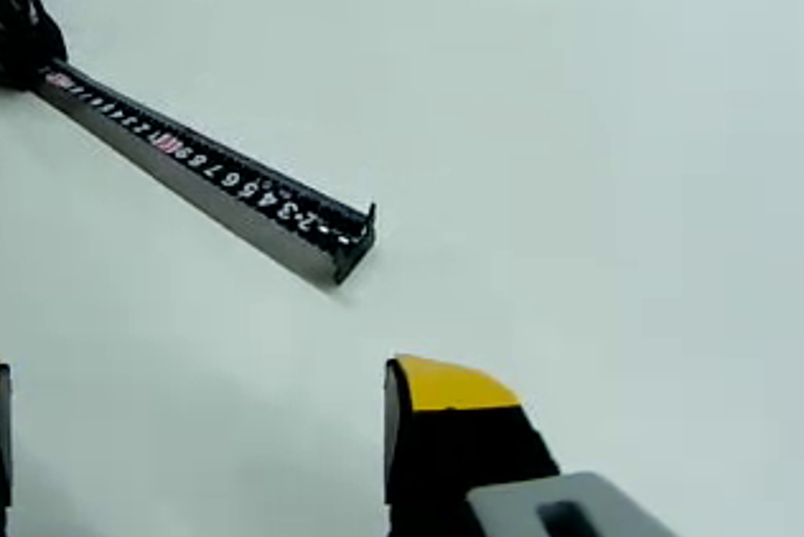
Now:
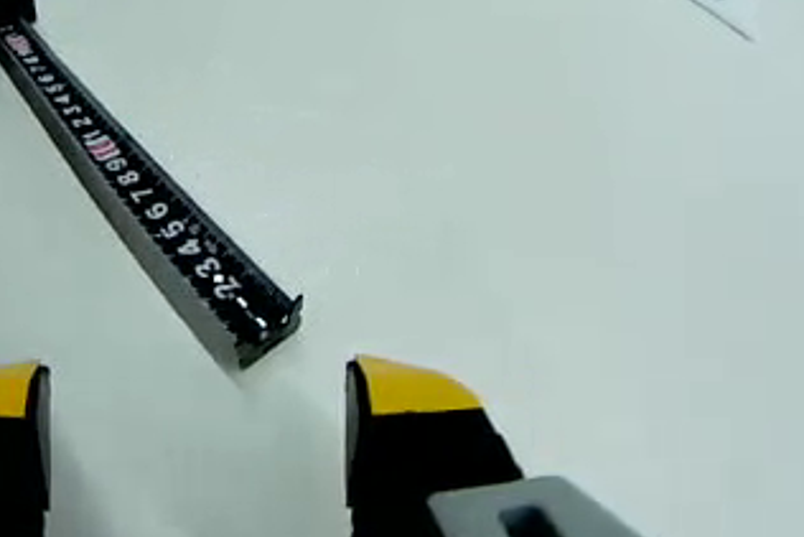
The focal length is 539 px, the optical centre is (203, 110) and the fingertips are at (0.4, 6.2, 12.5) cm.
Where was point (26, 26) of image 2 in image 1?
[62, 64]
